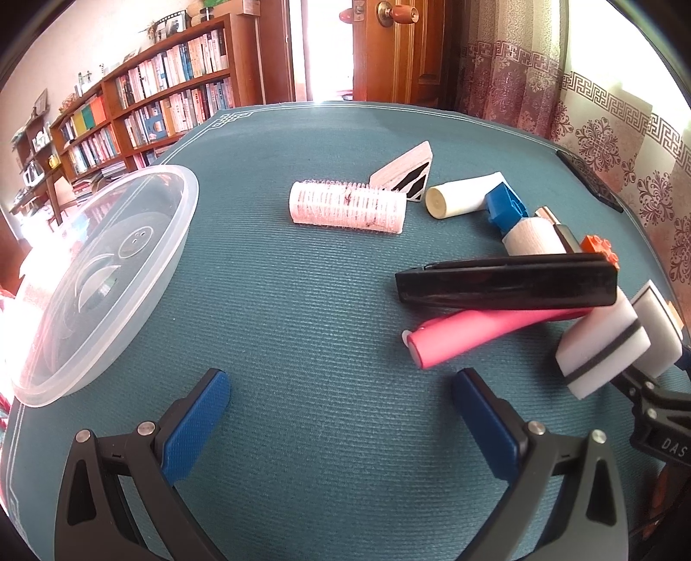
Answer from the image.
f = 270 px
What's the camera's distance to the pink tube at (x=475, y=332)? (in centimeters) 9.6
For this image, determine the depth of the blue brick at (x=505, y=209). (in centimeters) 14.3
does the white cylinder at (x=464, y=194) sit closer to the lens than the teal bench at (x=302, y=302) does no
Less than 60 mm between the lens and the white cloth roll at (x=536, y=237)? no
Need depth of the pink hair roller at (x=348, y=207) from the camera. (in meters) 0.150
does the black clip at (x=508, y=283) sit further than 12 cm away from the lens no
